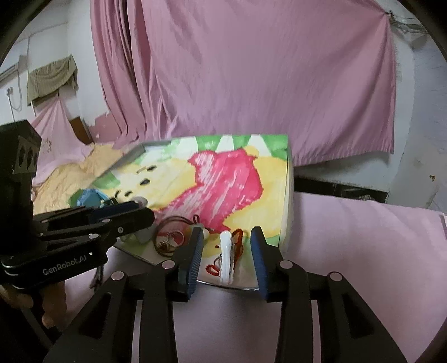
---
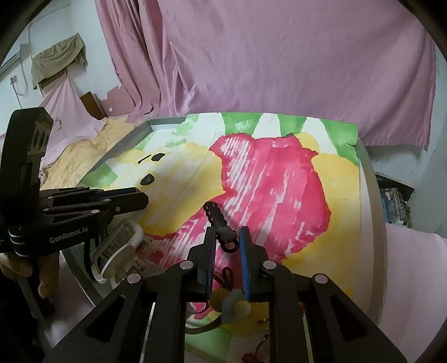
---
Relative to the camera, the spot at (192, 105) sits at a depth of 0.72 m.
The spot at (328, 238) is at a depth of 0.12 m.
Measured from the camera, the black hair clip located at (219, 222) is 0.14 m away.
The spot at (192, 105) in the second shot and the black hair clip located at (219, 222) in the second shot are 0.72 m apart.
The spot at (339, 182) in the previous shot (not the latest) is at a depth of 1.01 m.
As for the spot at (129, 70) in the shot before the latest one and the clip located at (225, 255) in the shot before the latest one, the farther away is the spot at (129, 70) in the shot before the latest one.
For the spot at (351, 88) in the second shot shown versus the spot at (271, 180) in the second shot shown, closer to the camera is the spot at (271, 180) in the second shot shown.
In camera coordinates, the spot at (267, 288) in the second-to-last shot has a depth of 0.07 m.
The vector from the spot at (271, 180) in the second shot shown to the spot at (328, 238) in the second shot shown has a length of 0.08 m.
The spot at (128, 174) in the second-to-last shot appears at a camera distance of 0.33 m.
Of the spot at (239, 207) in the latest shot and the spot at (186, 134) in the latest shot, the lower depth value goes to the spot at (239, 207) in the latest shot.
